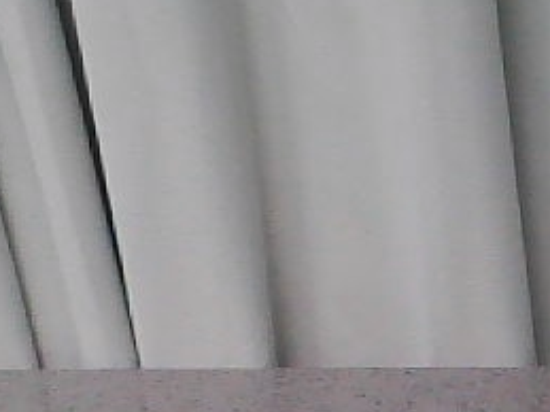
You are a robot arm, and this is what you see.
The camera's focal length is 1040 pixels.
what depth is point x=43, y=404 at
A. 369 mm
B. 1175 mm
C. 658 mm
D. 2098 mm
C.
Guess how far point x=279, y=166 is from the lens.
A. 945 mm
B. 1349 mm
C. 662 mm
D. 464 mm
C.
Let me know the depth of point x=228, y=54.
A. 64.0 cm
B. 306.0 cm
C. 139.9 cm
A.
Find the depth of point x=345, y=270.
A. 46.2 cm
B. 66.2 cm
B.
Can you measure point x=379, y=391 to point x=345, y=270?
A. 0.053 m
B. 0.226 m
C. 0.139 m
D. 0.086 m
D.
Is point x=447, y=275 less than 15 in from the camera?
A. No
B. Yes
A.
